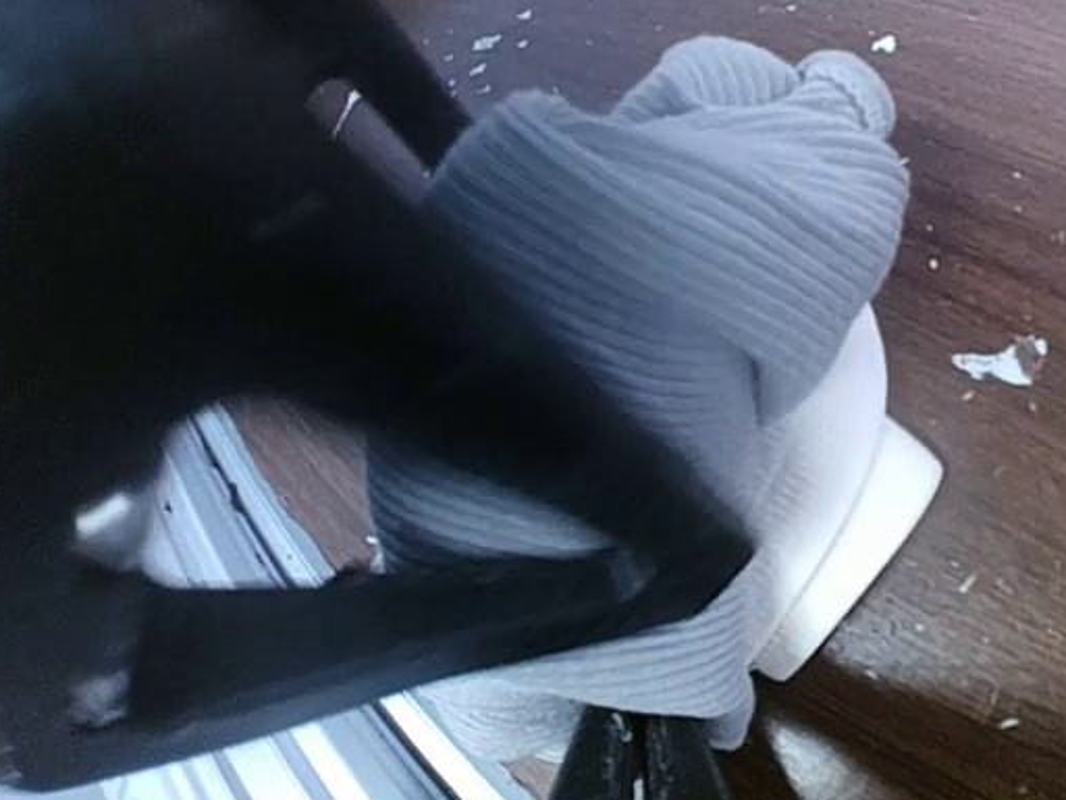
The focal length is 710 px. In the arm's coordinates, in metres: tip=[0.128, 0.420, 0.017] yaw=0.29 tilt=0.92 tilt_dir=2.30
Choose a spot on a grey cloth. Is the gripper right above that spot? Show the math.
Grey cloth: at (699, 235)
Where the gripper would land: (640, 705)
Gap right in the image: about 0.030 m
Gap up in the image: about 0.046 m
Image right, in the arm's axes = (cos(yaw), sin(yaw)) = (cos(0.29), sin(0.29)) = (0.958, 0.286)
Image up, in the arm's axes = (-sin(yaw), cos(yaw)) = (-0.286, 0.958)
Move = gap right * image right + gap up * image up = 0.030 * (0.958, 0.286) + 0.046 * (-0.286, 0.958) = (0.016, 0.053) m
New position = tip + move = (0.128, 0.420) + (0.016, 0.053) = (0.144, 0.473) m
Distance to move = sqrt(0.016^2 + 0.053^2) = 0.055 m
Lined up (within 0.02 m)? 0.055 >= 0.02, so no
